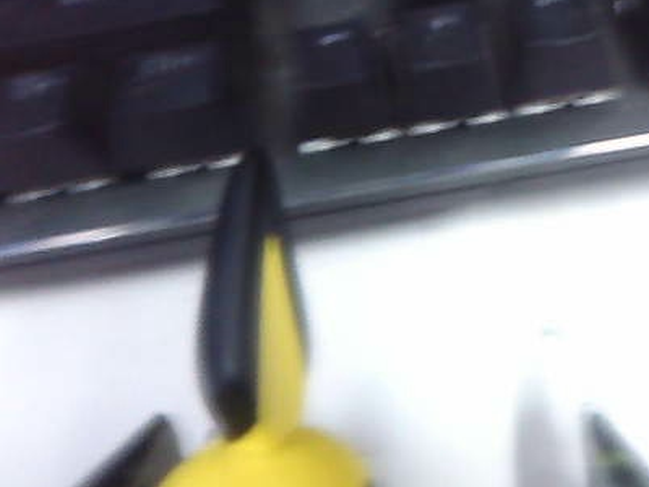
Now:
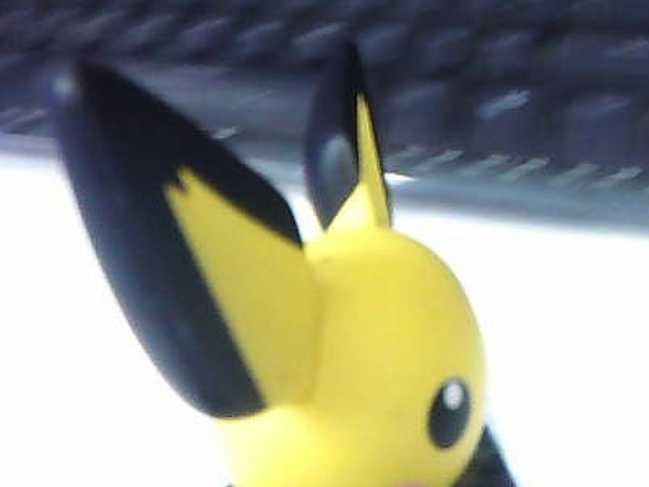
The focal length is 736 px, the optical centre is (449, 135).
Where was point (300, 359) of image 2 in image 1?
moved
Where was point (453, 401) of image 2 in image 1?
moved
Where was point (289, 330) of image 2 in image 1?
moved
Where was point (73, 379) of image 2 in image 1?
out of view
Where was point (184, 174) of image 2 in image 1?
on the gripper
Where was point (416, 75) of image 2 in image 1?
out of view
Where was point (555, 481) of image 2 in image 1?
out of view
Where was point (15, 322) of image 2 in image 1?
out of view
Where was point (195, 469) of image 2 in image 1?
out of view
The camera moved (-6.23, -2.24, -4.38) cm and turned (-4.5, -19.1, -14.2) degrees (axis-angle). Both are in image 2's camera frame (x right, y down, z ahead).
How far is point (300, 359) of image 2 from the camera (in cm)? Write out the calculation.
In image 1: it moved, so can't triangulate
Depth ~ 6.5 cm
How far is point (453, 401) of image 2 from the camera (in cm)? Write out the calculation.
In image 1: it moved, so can't triangulate
Depth ~ 7.5 cm
